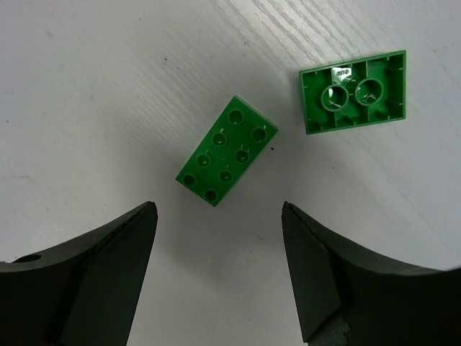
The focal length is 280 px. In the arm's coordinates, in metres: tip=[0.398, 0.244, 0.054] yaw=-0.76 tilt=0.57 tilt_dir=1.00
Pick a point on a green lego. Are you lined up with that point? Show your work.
Green lego: pixel (356, 93)
Going straight down, the gripper lands at: (225, 189)
Error right in the image ≈ 0.065 m
Error up in the image ≈ 0.059 m
Image right, in the arm's axes = (cos(yaw), sin(yaw)) = (cos(-0.76), sin(-0.76)) = (0.725, -0.689)
Image up, in the arm's axes = (-sin(yaw), cos(yaw)) = (0.689, 0.725)
Move = error right × image right + error up × image up = 0.065 × (0.725, -0.689) + 0.059 × (0.689, 0.725) = (0.088, -0.002) m
Goal = tip + move = (0.398, 0.244) + (0.088, -0.002) = (0.486, 0.242) m
Distance to move = √(0.088² + (-0.002)²) = 0.088 m
Lined up (within 0.02 m)? 0.088 ≥ 0.02, so no
